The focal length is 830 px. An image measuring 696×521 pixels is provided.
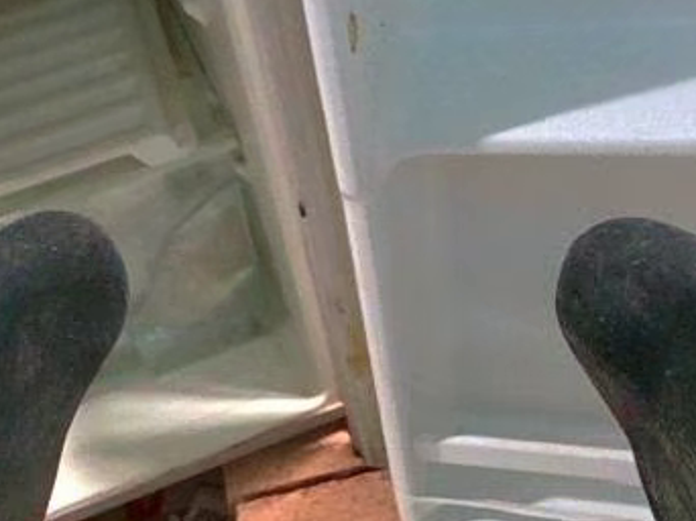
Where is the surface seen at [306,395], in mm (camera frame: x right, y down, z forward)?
(-37, 113, 708)

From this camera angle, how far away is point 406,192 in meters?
0.35

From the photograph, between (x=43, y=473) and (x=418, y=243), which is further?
(x=418, y=243)

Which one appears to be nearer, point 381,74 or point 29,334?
point 29,334

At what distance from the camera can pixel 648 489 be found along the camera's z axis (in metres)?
0.10

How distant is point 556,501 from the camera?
0.53m

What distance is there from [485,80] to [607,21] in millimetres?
57

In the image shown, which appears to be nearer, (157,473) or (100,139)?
(100,139)

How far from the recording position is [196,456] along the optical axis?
0.69 m

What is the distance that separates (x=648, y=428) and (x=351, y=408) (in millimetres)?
550

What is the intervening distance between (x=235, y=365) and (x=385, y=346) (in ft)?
1.14

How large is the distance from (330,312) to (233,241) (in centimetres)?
14.5

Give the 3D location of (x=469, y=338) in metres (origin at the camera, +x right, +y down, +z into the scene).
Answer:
(0.073, 0.047, 0.517)

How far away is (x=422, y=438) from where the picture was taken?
0.49 metres

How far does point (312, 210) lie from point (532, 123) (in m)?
0.18

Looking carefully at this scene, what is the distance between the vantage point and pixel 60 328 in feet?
0.28

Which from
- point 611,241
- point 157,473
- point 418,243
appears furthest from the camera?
point 157,473

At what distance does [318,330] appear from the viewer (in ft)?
1.96

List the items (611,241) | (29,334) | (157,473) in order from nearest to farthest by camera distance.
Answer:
(29,334) → (611,241) → (157,473)

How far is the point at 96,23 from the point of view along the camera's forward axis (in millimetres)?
650

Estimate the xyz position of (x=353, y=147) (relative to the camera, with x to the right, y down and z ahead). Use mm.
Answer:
(1, -43, 311)

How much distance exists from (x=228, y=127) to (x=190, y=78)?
0.170 feet

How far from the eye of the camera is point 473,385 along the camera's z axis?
1.774ft
